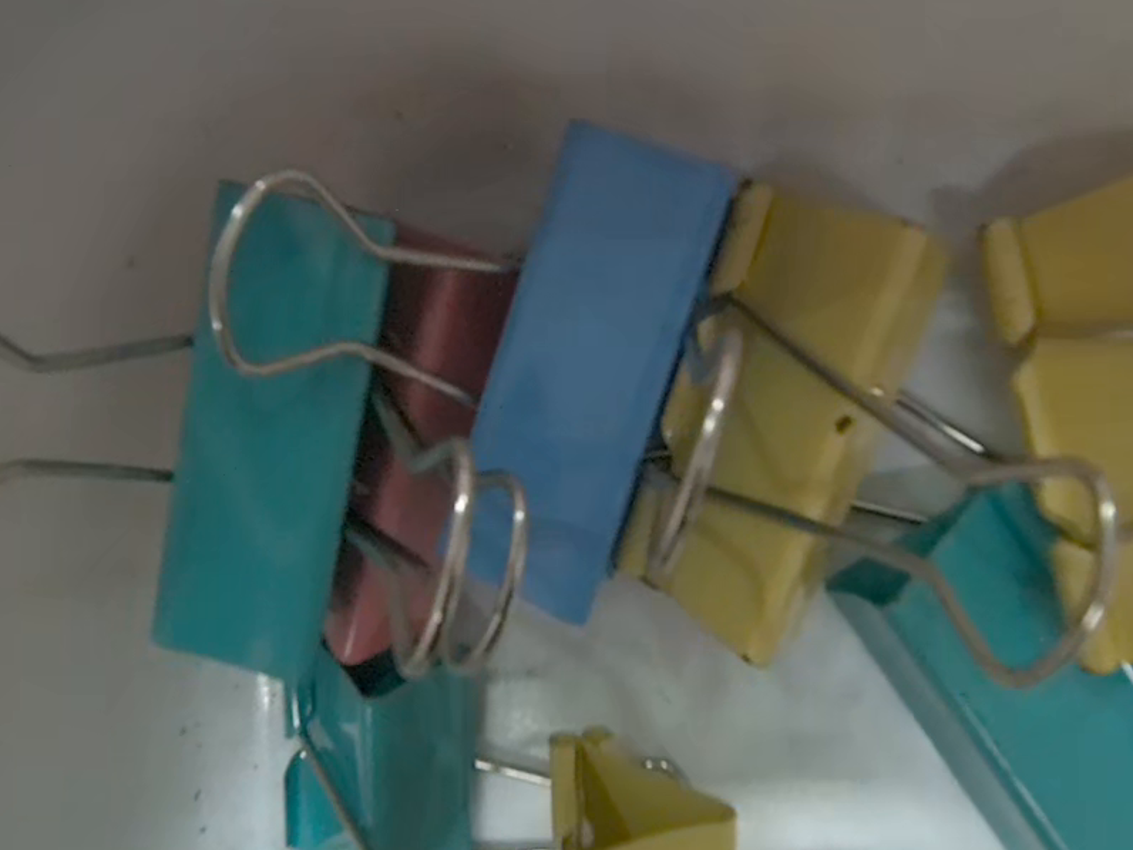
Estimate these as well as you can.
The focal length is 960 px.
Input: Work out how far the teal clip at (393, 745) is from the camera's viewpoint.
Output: It's 12 centimetres away.
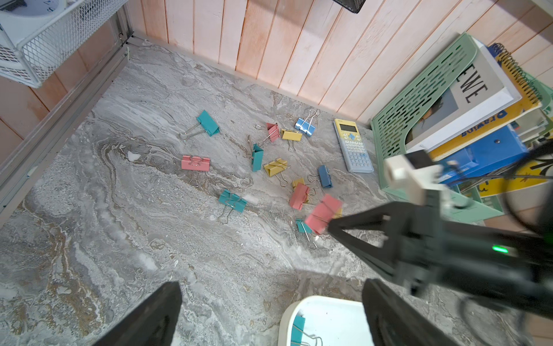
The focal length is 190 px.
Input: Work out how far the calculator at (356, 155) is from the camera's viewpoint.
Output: It's 53 centimetres away.
